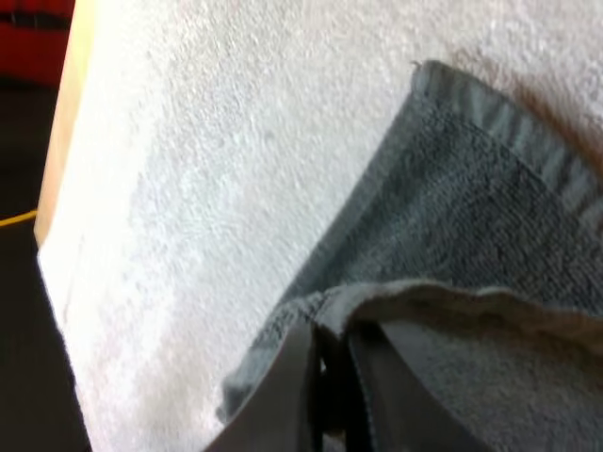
farther target (point (437, 155), point (548, 190)):
Point (437, 155).
camera-to-point (493, 189) distance:
20 cm.
Euclidean point (584, 152)–point (493, 189):
4 cm.
range point (437, 155) to point (532, 160):
4 cm.
